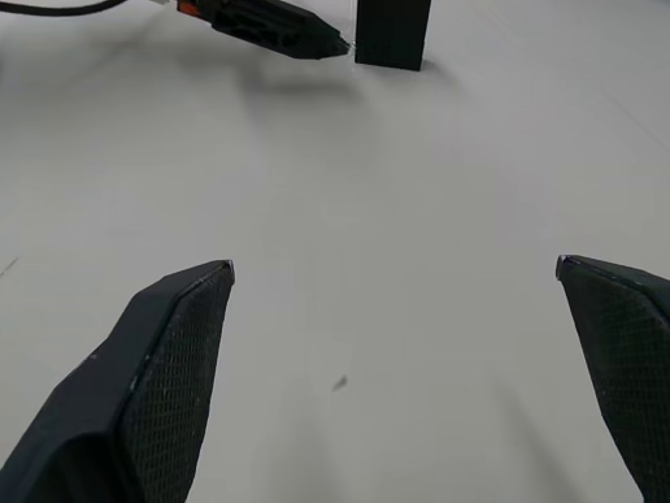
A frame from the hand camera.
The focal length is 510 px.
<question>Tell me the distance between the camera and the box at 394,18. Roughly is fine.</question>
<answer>0.31 meters.</answer>
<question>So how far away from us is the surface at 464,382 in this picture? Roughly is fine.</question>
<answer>0.19 meters.</answer>
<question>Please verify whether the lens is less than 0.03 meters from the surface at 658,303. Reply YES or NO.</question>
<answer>NO.</answer>
